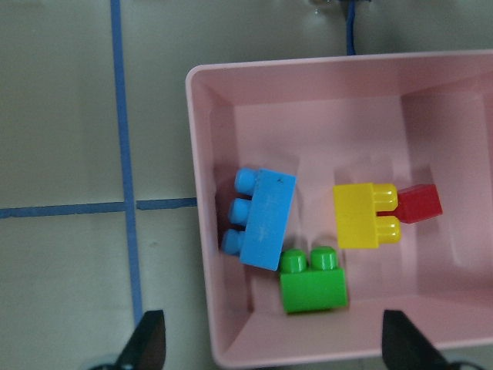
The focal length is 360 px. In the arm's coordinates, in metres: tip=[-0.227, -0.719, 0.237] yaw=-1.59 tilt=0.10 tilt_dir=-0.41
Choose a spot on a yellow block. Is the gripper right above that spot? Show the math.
Yellow block: at (362, 229)
Going straight down, the gripper lands at: (254, 243)
Offset right in the picture ≈ 0.105 m
Offset up in the picture ≈ 0.012 m
Picture right, in the arm's axes = (cos(yaw), sin(yaw)) = (cos(-1.59), sin(-1.59)) = (-0.019, -1.000)
Picture up, in the arm's axes = (-sin(yaw), cos(yaw)) = (1.000, -0.019)
Move = offset right × picture right + offset up × picture up = 0.105 × (-0.019, -1.000) + 0.012 × (1.000, -0.019) = (0.010, -0.105) m
New position = tip + move = (-0.227, -0.719) + (0.010, -0.105) = (-0.217, -0.824) m
Length of the move = √(0.010² + (-0.105)²) = 0.105 m
Lined up (within 0.02 m)? 0.105 ≥ 0.02, so no
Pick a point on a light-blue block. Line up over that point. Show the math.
Light-blue block: at (264, 215)
Going straight down, the gripper lands at: (254, 243)
Offset right in the picture ≈ 0.009 m
Offset up in the picture ≈ 0.027 m
Picture right, in the arm's axes = (cos(yaw), sin(yaw)) = (cos(-1.59), sin(-1.59)) = (-0.019, -1.000)
Picture up, in the arm's axes = (-sin(yaw), cos(yaw)) = (1.000, -0.019)
Move = offset right × picture right + offset up × picture up = 0.009 × (-0.019, -1.000) + 0.027 × (1.000, -0.019) = (0.027, -0.010) m
New position = tip + move = (-0.227, -0.719) + (0.027, -0.010) = (-0.200, -0.729) m
Length of the move = √(0.027² + (-0.010)²) = 0.029 m
Already lined up (within 0.02 m)? 0.029 ≥ 0.02, so no
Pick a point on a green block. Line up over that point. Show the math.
Green block: at (313, 288)
Going straight down, the gripper lands at: (254, 243)
Offset right in the picture ≈ 0.058 m
Offset up in the picture ≈ -0.046 m
Picture right, in the arm's axes = (cos(yaw), sin(yaw)) = (cos(-1.59), sin(-1.59)) = (-0.019, -1.000)
Picture up, in the arm's axes = (-sin(yaw), cos(yaw)) = (1.000, -0.019)
Move = offset right × picture right + offset up × picture up = 0.058 × (-0.019, -1.000) + (-0.046) × (1.000, -0.019) = (-0.047, -0.057) m
New position = tip + move = (-0.227, -0.719) + (-0.047, -0.057) = (-0.274, -0.776) m
Length of the move = √((-0.047)² + (-0.057)²) = 0.074 m
Already lined up (within 0.02 m)? 0.074 ≥ 0.02, so no
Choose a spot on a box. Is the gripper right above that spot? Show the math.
Box: at (403, 119)
Going straight down, the gripper lands at: (254, 243)
Offset right in the picture ≈ 0.169 m
Offset up in the picture ≈ 0.127 m
Picture right, in the arm's axes = (cos(yaw), sin(yaw)) = (cos(-1.59), sin(-1.59)) = (-0.019, -1.000)
Picture up, in the arm's axes = (-sin(yaw), cos(yaw)) = (1.000, -0.019)
Move = offset right × picture right + offset up × picture up = 0.169 × (-0.019, -1.000) + 0.127 × (1.000, -0.019) = (0.124, -0.171) m
New position = tip + move = (-0.227, -0.719) + (0.124, -0.171) = (-0.103, -0.890) m
Length of the move = √(0.124² + (-0.171)²) = 0.211 m
Lined up (within 0.02 m)? 0.211 ≥ 0.02, so no
